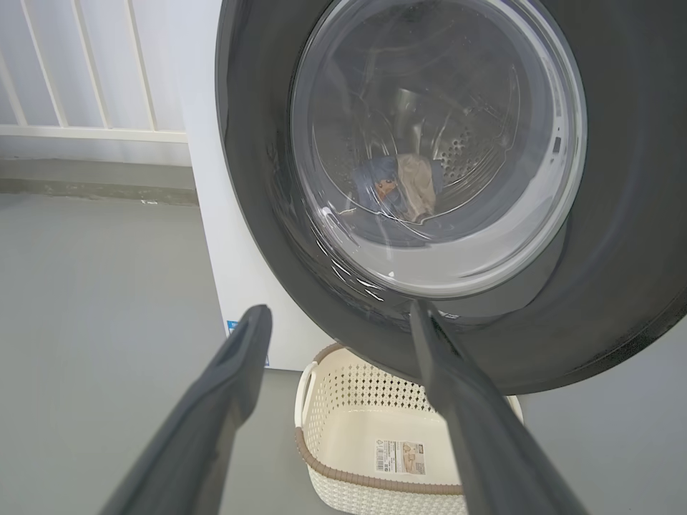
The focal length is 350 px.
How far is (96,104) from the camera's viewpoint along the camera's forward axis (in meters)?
1.040

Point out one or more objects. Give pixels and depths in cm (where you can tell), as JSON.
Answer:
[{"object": "white railing", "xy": [37, 132], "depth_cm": 109.9}, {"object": "glass", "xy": [406, 189]}]

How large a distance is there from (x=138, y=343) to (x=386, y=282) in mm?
519

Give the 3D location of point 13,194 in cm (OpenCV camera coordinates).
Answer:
(-114.9, -21.8, 118.1)

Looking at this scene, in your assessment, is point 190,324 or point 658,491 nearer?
point 658,491

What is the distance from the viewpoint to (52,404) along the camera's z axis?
561 mm

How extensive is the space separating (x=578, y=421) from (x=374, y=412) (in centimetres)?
33.9

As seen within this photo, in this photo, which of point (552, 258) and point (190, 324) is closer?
point (552, 258)

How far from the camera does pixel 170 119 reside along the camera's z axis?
3.463 ft

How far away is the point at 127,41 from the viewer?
93.0cm

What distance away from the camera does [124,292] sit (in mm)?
795

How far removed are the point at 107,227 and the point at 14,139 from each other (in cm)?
55.4

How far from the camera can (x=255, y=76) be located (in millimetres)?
349

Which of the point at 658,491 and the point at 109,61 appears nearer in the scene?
the point at 658,491

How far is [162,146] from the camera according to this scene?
3.726 ft

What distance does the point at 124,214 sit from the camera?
1101 millimetres

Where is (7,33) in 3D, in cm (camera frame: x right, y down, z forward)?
(-96.1, -64.3, 93.4)

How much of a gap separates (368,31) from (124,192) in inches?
41.56
